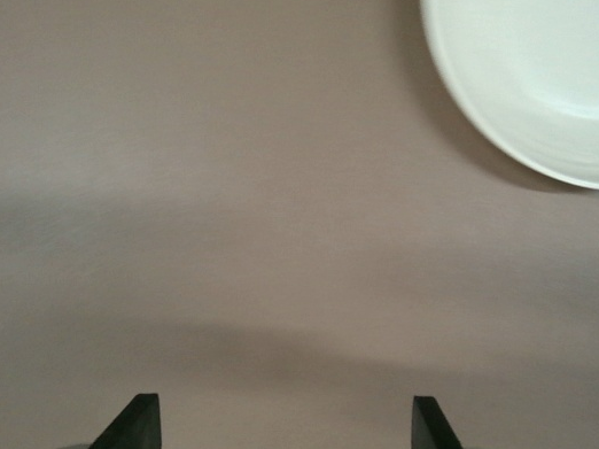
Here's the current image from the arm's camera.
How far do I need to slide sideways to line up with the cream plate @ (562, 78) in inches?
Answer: right by 5.6 inches
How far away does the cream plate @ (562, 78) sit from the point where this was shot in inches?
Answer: approx. 9.1 inches
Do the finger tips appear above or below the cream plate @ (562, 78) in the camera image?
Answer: below
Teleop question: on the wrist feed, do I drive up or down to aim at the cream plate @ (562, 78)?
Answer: up
